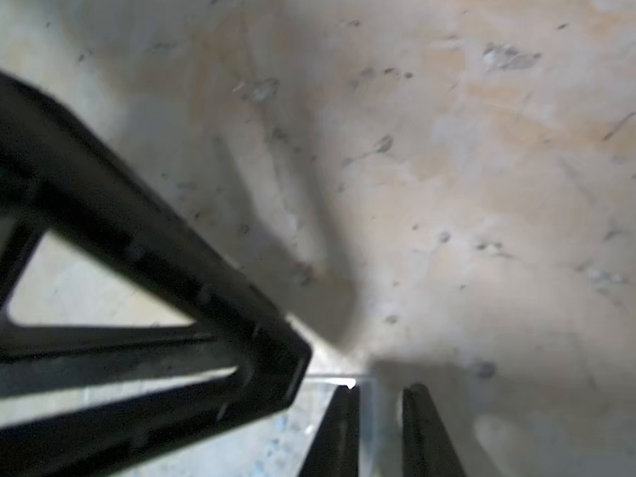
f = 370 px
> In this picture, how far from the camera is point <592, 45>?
7.9 centimetres.
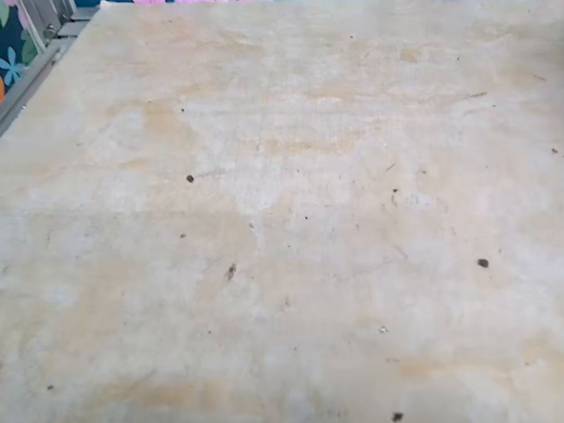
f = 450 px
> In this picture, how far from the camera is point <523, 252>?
20.6 centimetres.
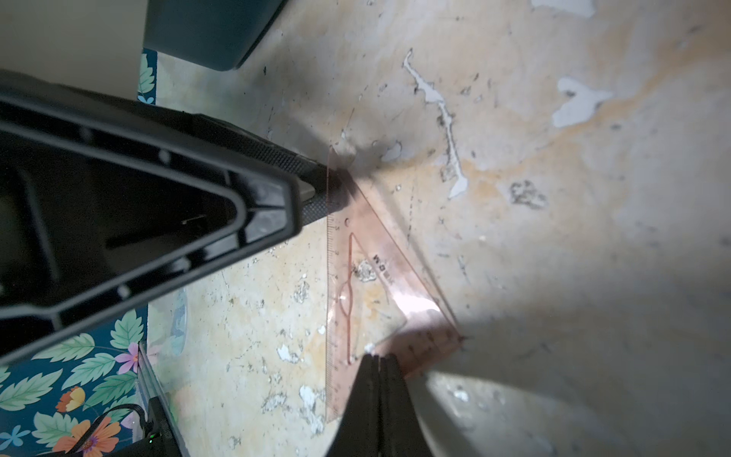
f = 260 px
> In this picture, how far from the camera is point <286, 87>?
15.6 centimetres.
